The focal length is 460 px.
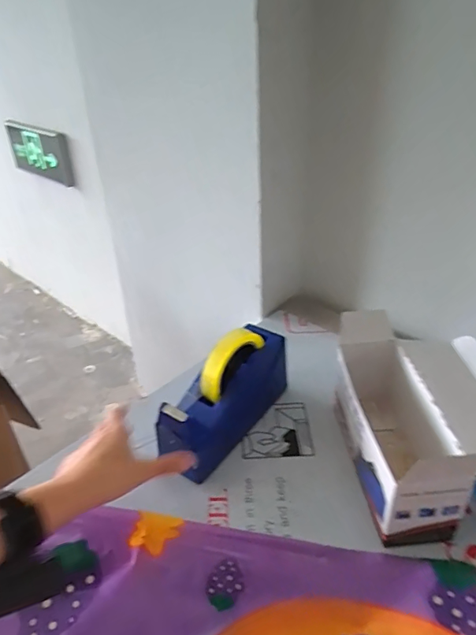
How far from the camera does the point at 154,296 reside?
201.1cm

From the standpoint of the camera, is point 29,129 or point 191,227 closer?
point 29,129

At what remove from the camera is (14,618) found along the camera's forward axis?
1.400ft

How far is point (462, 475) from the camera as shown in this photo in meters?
0.413

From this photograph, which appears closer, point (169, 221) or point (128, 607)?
point (128, 607)

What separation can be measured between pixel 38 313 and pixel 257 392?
147.2cm

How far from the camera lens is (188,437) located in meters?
0.534

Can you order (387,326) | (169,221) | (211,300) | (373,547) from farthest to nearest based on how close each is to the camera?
1. (211,300)
2. (169,221)
3. (387,326)
4. (373,547)

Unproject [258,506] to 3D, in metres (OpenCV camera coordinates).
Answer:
(0.024, 0.215, 0.526)

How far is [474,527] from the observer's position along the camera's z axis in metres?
0.493

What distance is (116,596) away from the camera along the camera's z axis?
440 millimetres

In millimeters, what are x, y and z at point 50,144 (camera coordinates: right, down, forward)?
(-557, -512, 1366)

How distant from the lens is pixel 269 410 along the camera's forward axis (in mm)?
647

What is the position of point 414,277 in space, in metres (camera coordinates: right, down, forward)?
(0.366, -0.082, 0.954)

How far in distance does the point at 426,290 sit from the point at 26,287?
1.568 meters

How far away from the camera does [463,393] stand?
2.231 ft

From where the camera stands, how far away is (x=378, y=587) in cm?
43.5

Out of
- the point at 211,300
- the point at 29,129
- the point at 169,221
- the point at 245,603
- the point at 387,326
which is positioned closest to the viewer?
the point at 245,603

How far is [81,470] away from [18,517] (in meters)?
0.075

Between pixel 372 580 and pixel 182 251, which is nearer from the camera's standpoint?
pixel 372 580

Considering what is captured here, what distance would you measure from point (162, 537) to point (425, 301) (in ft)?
2.354

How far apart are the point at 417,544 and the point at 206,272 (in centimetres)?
156.1

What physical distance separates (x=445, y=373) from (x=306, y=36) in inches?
20.67
